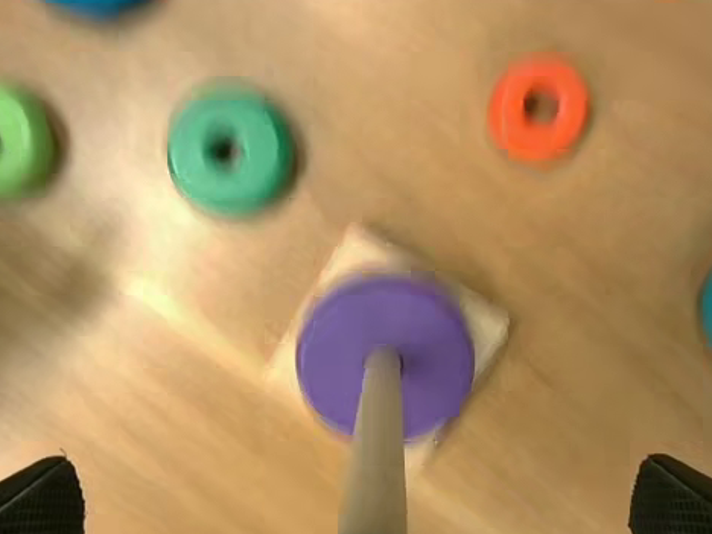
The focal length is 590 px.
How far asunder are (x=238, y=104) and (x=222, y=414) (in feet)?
0.496

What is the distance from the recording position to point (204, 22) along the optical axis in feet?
0.908

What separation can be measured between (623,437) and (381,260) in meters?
0.150

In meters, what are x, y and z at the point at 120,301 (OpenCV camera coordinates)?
(-0.117, 0.018, 0.293)

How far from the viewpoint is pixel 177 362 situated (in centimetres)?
29.4

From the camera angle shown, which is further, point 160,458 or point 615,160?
point 160,458

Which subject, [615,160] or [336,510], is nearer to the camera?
[615,160]

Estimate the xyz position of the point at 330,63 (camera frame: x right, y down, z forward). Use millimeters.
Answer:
(-12, -95, 276)

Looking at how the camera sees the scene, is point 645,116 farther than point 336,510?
No

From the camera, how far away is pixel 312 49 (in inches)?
10.85

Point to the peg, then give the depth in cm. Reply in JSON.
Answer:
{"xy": [373, 492], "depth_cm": 12.1}

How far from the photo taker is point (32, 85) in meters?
0.284

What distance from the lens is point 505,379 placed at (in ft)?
0.944

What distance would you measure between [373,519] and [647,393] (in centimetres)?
22.3

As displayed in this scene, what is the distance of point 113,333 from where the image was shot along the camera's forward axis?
0.965ft

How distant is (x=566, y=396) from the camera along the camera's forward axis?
28.7 cm

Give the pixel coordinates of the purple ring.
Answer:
(438, 355)

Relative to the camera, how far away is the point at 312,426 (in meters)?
0.295

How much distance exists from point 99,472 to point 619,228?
0.939 ft
